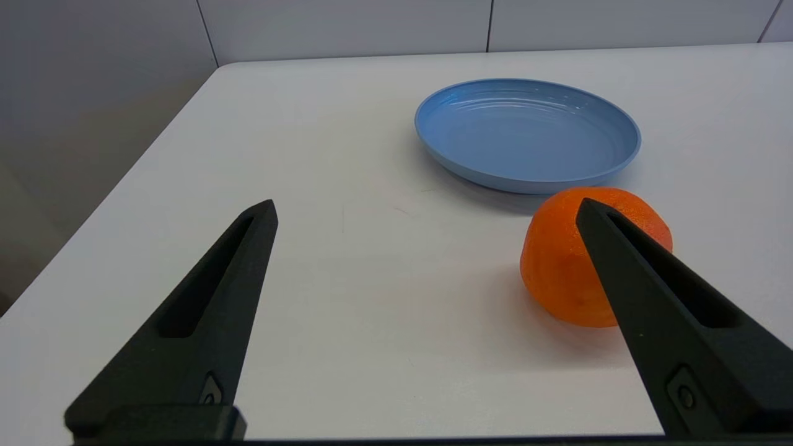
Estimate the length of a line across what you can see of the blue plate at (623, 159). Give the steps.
Physical span: about 19.2 cm
Edge pixels: (416, 131), (640, 142)
Span in the image = sqrt((640 - 416)^2 + (142 - 131)^2) = 224 px
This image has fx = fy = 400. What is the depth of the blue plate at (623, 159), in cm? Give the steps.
Distance = focal length * physical span / span in the image = 400 * 19.2 / 224 = 34.3 cm
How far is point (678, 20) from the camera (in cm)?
56.7
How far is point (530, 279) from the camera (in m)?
0.230
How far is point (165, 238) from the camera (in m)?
0.303
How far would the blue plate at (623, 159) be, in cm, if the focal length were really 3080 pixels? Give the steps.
Distance = focal length * physical span / span in the image = 3080 * 19.2 / 224 = 264.0 cm
